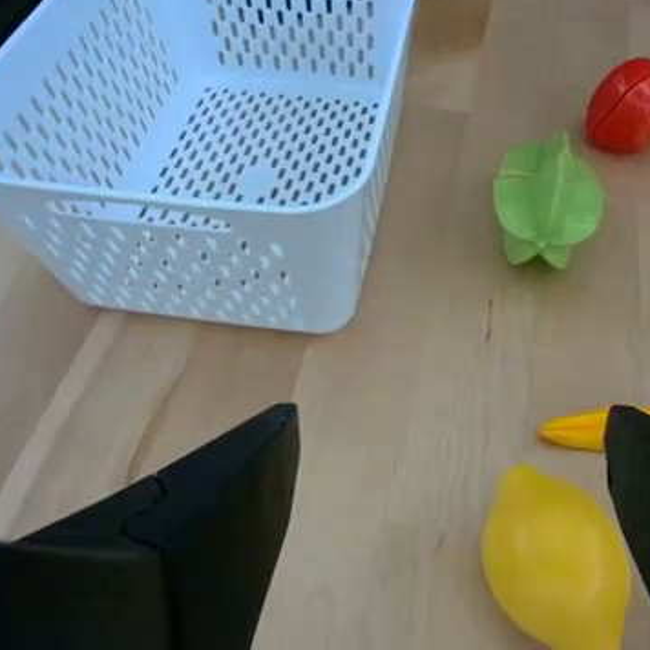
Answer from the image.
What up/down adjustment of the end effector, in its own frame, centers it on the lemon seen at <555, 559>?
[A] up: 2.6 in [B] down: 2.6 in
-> B
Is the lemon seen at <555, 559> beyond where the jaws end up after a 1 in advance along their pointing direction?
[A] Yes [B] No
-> A
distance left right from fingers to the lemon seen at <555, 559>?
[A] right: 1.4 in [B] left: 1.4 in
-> A
